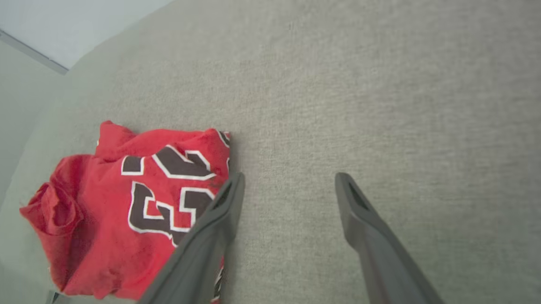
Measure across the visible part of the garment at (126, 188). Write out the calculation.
Real size ≈ 17.1 cm
Edge pixels: (56, 285), (170, 130)
Size in the image = √((170 - 56)² + (285 - 130)²) = 192 px
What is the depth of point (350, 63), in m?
0.17
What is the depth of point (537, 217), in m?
0.11
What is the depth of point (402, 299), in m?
0.06
